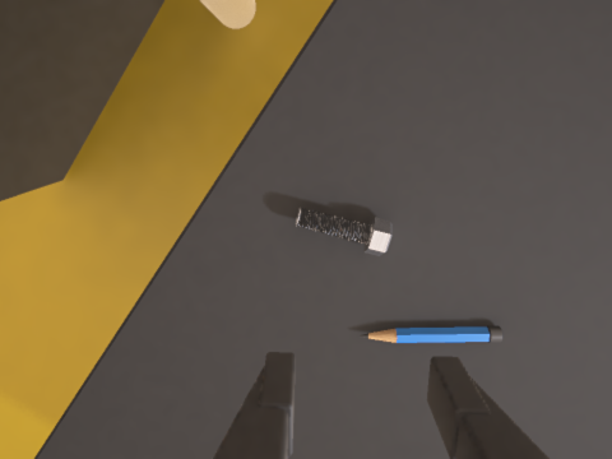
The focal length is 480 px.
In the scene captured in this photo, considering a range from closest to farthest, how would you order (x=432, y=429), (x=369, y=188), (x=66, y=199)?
(x=369, y=188) < (x=432, y=429) < (x=66, y=199)

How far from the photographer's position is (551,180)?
11.03 inches

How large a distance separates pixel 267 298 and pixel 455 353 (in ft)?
0.405

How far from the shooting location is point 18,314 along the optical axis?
124.1 cm

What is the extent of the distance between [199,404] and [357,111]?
0.690ft

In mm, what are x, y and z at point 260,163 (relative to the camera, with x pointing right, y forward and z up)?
(-26, 275, 37)

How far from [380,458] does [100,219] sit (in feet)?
3.396

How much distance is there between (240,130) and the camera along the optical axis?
112.9cm

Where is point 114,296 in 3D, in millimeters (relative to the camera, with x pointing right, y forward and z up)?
(-497, 1232, -173)

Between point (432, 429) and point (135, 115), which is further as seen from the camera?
point (135, 115)

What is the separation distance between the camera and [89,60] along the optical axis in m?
0.893

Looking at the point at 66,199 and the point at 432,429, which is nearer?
the point at 432,429

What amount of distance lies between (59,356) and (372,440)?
1.202 metres

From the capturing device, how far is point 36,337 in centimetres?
125.9

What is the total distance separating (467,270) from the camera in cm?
29.4

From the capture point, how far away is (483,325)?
0.994 ft

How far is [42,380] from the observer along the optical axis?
1292 mm
